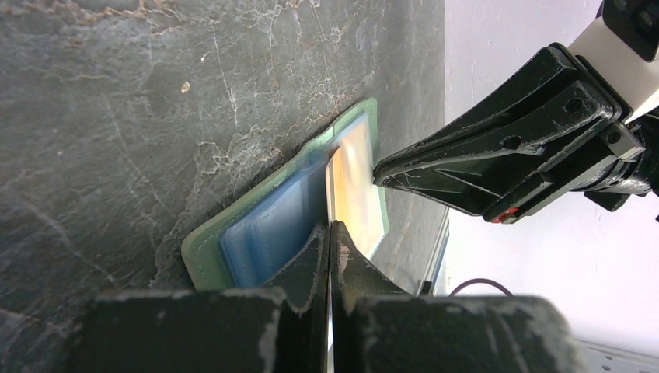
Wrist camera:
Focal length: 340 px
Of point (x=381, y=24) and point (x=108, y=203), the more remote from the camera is point (x=381, y=24).
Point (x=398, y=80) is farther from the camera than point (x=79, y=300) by 0.209 metres.
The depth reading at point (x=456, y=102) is 0.544 metres.
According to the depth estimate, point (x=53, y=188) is 0.070 metres from the camera.
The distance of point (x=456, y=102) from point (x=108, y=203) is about 0.547 metres.
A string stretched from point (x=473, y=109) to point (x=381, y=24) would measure 0.092 metres.
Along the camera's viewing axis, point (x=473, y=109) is 0.207 metres out.
